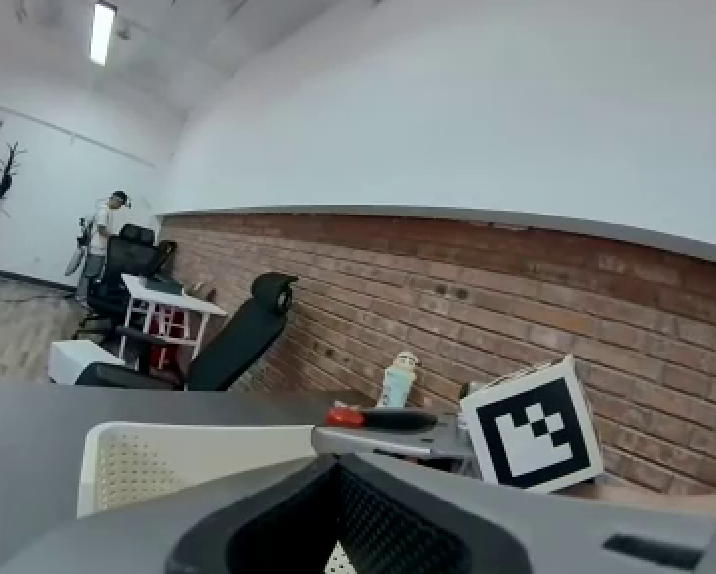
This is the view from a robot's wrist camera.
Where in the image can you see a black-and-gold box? There isn't a black-and-gold box in this view.
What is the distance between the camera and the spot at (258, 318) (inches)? Somewhere near 47.2 in.
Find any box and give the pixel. (149, 459)
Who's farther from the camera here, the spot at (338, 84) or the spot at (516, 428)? That's the spot at (338, 84).
